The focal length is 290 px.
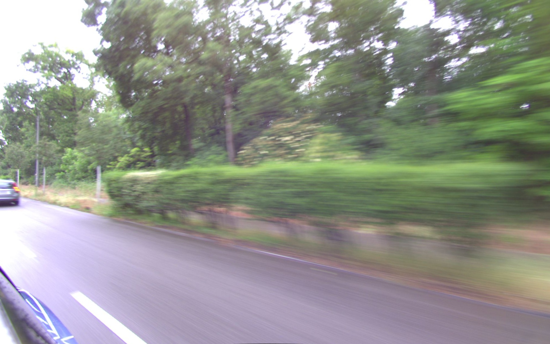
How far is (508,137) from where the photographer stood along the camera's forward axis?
29.2 ft

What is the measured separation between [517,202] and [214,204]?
578cm

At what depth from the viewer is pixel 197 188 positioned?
24.2ft

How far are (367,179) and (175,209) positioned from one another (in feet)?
19.8

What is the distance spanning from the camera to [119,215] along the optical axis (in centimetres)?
1129

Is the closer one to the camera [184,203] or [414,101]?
[184,203]

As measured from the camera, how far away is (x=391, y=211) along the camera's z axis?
429 centimetres

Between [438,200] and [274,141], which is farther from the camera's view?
[274,141]

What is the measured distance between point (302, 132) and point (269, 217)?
15.1 ft

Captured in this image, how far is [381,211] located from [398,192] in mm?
428

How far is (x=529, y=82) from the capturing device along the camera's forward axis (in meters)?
7.42

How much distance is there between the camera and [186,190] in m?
7.80

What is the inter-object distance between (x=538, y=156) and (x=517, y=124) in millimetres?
3135

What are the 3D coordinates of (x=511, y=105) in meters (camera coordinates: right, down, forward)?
(7.18, -1.89, 8.53)

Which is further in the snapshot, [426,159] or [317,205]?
[426,159]

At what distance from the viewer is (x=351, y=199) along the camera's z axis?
4.73 m

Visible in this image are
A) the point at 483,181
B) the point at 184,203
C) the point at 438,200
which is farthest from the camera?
the point at 184,203

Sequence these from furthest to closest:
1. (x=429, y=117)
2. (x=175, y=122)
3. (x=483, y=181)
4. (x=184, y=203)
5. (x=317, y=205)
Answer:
1. (x=175, y=122)
2. (x=429, y=117)
3. (x=184, y=203)
4. (x=317, y=205)
5. (x=483, y=181)

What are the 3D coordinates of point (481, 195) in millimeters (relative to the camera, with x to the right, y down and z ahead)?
(2649, 303, 3593)

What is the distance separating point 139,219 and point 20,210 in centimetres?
869

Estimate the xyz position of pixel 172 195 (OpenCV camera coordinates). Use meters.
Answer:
(-2.87, 0.71, 8.37)

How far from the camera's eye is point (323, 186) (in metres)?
5.03

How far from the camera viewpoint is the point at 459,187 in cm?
372
